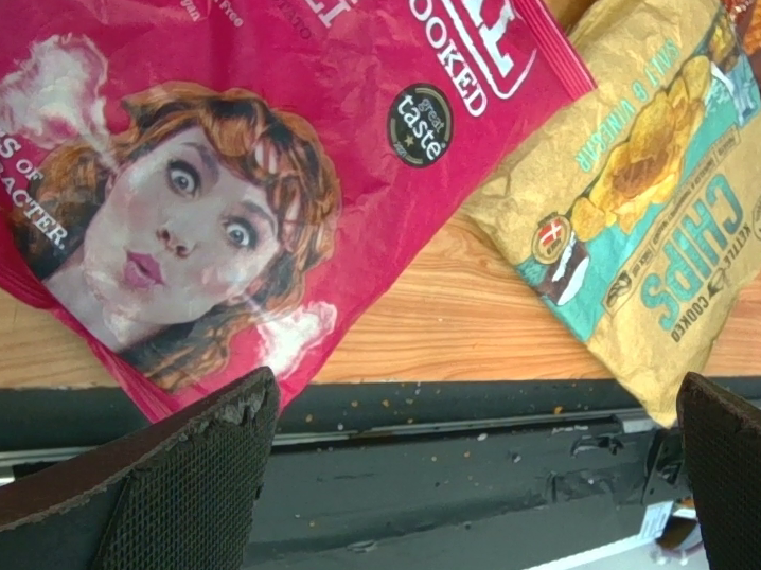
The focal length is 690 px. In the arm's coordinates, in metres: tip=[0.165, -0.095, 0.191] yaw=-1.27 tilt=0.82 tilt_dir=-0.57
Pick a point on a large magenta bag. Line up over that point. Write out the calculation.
Large magenta bag: at (222, 145)
Spot straight below the gripper: (239, 234)
Offset right in the image: about 0.000 m
Offset up in the image: about 0.030 m
Image right, in the arm's axes = (cos(yaw), sin(yaw)) = (cos(-1.27), sin(-1.27)) = (0.296, -0.955)
Image up, in the arm's axes = (-sin(yaw), cos(yaw)) = (0.955, 0.296)
Move = offset right * image right + offset up * image up = 0.000 * (0.296, -0.955) + 0.030 * (0.955, 0.296) = (0.029, 0.009) m
New position = tip + move = (0.165, -0.095) + (0.029, 0.009) = (0.194, -0.086) m
Distance to move = sqrt(0.029^2 + 0.009^2) = 0.030 m
Lined up before moving (within 0.02 m)? 0.030 >= 0.02, so no
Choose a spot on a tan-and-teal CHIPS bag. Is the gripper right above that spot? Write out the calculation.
Tan-and-teal CHIPS bag: at (659, 193)
Spot straight below the gripper: (239, 234)
Offset right in the image: about 0.278 m
Offset up in the image: about -0.031 m (as if seen from straight overhead; perspective puts the point's pixel above the landing spot)
Image right, in the arm's axes = (cos(yaw), sin(yaw)) = (cos(-1.27), sin(-1.27)) = (0.296, -0.955)
Image up, in the arm's axes = (-sin(yaw), cos(yaw)) = (0.955, 0.296)
Move = offset right * image right + offset up * image up = 0.278 * (0.296, -0.955) + (-0.031) * (0.955, 0.296) = (0.053, -0.275) m
New position = tip + move = (0.165, -0.095) + (0.053, -0.275) = (0.218, -0.370) m
Distance to move = sqrt(0.053^2 + (-0.275)^2) = 0.280 m
Lined up (within 0.02 m)? 0.280 >= 0.02, so no
